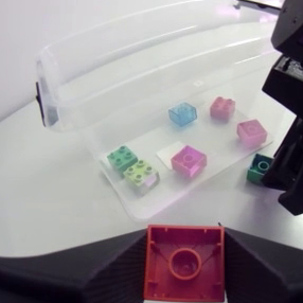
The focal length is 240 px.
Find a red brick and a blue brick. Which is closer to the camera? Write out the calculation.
Red brick: pixel (185, 261), depth ≈ 10.0 cm
Blue brick: pixel (181, 114), depth ≈ 17.6 cm
Depths: 10.0 < 17.6
Closer to the camera: red brick
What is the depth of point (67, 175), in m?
0.325
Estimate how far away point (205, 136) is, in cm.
22.1
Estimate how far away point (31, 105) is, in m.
0.482
